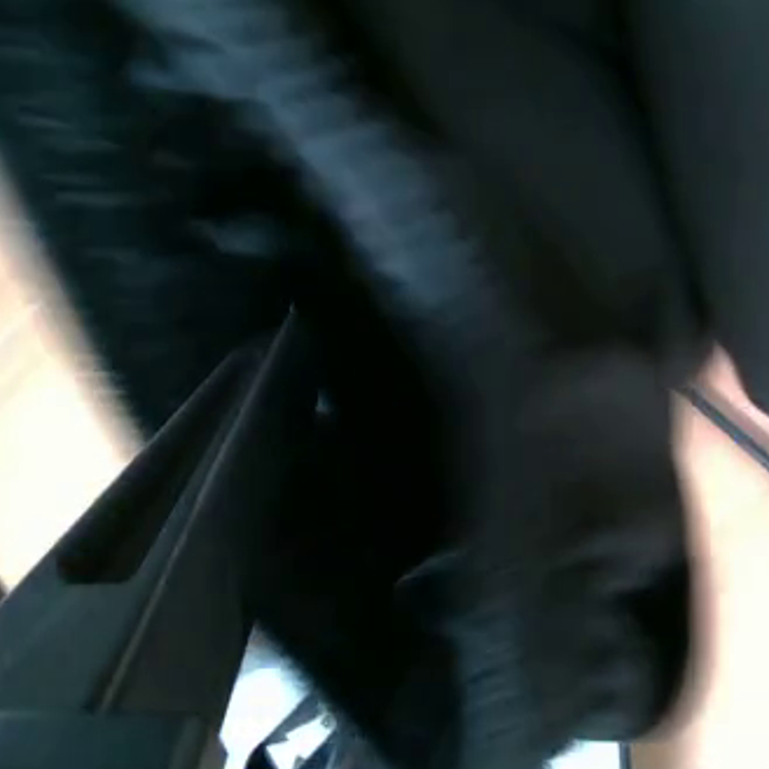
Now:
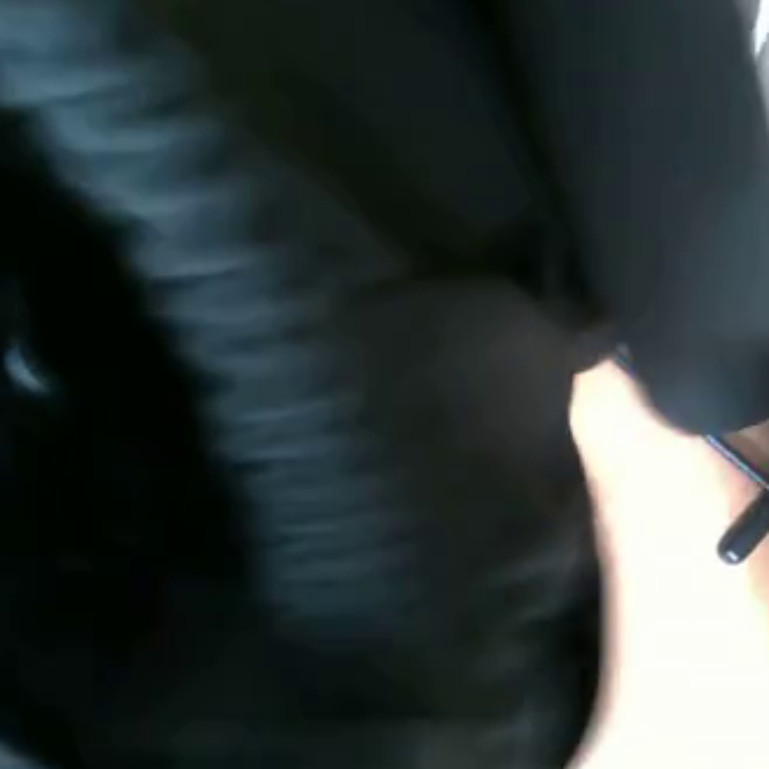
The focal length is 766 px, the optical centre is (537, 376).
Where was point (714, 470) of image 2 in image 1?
out of view
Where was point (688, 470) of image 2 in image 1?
out of view
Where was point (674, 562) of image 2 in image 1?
out of view
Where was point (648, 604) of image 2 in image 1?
[755, 673]
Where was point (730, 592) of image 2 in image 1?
out of view
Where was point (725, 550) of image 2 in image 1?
out of view
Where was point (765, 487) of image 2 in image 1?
out of view
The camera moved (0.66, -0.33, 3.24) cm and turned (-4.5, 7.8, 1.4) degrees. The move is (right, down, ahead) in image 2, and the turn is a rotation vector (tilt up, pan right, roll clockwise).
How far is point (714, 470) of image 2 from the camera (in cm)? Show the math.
Match in image 1: out of view, so can't triangulate
Depth ≈ 114.8 cm
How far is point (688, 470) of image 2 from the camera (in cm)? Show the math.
Match in image 1: out of view, so can't triangulate
Depth ≈ 115.2 cm
